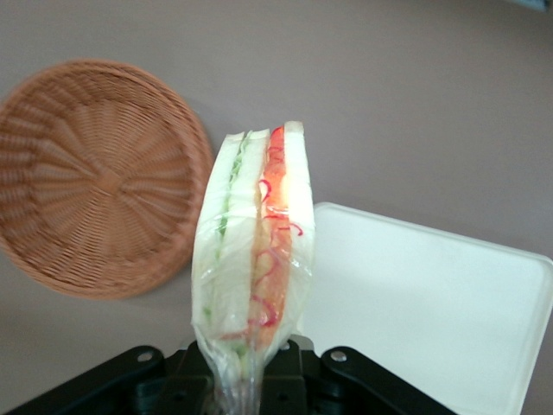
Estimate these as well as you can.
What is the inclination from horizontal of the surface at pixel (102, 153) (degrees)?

4

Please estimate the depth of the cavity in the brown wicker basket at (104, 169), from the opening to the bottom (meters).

0.043

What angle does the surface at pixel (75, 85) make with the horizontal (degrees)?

56

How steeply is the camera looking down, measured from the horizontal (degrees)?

87

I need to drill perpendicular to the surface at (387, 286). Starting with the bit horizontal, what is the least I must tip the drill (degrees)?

90

